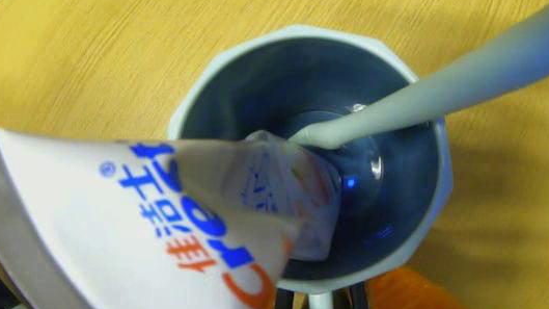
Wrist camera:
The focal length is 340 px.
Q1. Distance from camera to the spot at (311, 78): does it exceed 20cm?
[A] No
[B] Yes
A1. A

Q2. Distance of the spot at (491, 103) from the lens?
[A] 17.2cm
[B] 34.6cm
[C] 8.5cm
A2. A

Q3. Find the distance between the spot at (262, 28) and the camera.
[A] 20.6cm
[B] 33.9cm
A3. A

